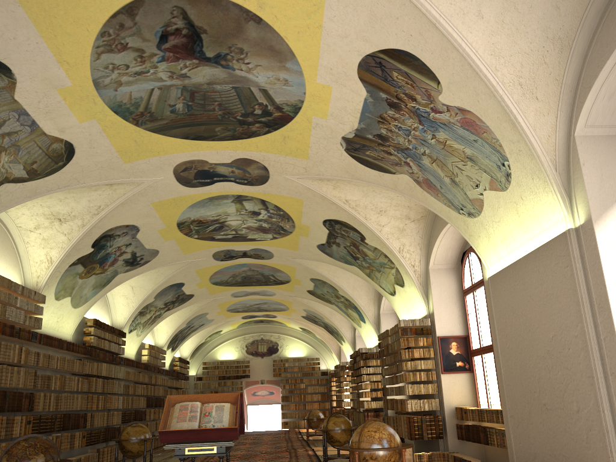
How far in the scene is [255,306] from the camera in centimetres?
3260

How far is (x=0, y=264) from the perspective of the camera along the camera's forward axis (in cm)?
1341

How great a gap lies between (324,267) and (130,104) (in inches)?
496

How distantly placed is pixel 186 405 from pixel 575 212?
6.81 meters

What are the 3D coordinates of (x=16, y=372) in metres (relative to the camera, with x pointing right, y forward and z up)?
(-6.94, 12.70, -3.11)

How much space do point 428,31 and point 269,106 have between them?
13.1 ft

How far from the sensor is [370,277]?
60.9ft

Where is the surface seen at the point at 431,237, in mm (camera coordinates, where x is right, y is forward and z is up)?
(3429, 14795, 121)

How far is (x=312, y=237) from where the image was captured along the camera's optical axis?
58.8 feet

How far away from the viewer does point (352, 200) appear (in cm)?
1421

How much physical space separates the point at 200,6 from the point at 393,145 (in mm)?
4439

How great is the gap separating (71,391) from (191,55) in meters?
12.1

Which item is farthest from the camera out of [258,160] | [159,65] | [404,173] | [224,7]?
[258,160]

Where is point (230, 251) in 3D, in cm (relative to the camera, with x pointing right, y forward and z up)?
(-303, 2071, -39)

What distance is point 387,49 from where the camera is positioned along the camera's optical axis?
26.5 feet

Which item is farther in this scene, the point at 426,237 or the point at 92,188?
the point at 426,237

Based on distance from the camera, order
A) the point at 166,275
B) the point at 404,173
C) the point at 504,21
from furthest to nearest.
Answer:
1. the point at 166,275
2. the point at 404,173
3. the point at 504,21

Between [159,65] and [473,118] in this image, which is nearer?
[473,118]

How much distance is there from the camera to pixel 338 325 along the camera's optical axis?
30.1m

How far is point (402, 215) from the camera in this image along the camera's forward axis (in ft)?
47.6

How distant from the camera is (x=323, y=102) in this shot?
10035 mm

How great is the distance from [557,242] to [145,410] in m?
21.7
